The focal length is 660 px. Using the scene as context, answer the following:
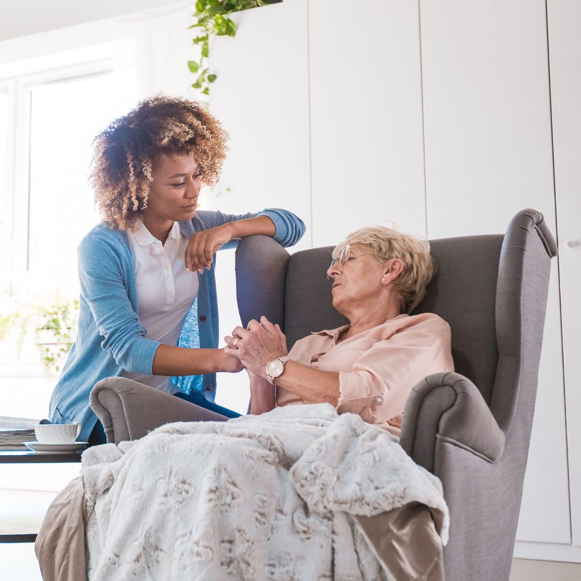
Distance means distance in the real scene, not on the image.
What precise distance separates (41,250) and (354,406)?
3266mm

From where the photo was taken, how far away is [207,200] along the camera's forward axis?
341cm

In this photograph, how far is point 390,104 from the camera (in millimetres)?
2770

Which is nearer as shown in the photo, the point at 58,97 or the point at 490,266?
the point at 490,266

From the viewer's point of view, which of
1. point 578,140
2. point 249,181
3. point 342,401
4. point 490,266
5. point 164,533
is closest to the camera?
point 164,533

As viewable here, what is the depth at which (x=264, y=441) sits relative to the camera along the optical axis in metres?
1.16

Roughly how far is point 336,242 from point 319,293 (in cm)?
89

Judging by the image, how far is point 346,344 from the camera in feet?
5.53

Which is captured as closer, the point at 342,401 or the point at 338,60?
the point at 342,401

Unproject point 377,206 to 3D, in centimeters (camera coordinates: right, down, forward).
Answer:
(37, -35, 277)

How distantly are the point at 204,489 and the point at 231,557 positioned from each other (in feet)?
0.37

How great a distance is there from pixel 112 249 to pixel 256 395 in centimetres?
57

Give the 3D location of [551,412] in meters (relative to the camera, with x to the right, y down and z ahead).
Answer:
(0.96, 0.45, 2.43)

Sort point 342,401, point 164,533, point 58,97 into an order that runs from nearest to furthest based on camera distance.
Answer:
point 164,533
point 342,401
point 58,97

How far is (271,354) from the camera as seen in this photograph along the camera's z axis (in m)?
1.64

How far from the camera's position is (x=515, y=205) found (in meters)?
2.54

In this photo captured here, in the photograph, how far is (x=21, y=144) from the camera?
427 cm

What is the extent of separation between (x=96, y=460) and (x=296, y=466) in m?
0.49

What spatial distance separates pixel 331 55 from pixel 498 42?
70 centimetres

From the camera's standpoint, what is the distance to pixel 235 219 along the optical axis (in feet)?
7.20

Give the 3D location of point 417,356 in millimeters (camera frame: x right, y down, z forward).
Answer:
(285, 148, 1478)

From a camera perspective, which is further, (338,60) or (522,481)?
(338,60)

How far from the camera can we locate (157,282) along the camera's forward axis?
6.35 ft
